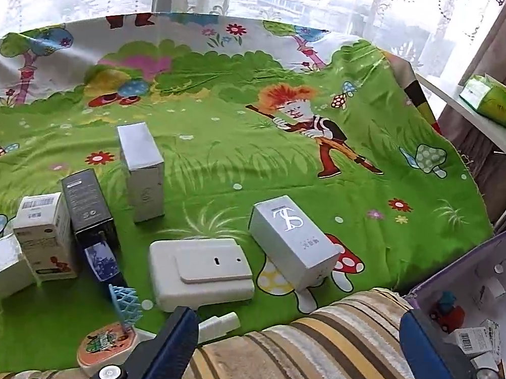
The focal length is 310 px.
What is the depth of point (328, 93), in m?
0.56
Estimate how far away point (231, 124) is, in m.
0.46
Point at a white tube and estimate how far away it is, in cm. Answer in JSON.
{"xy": [219, 323], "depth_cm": 22.5}
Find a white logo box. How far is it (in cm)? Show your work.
Pixel: (292, 248)
Endpoints: (253, 207), (327, 277)
Span in pixels = sqrt((327 - 253)^2 + (277 - 207)^2) = 102 px
Real span: about 9.4 cm
Distance from the camera = focal length * real span / span in pixels = 310 * 9.4 / 102 = 28.6 cm
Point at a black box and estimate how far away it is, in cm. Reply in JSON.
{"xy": [88, 205], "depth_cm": 23.4}
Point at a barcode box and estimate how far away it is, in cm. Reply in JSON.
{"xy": [45, 241], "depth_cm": 18.2}
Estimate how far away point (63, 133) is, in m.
0.35
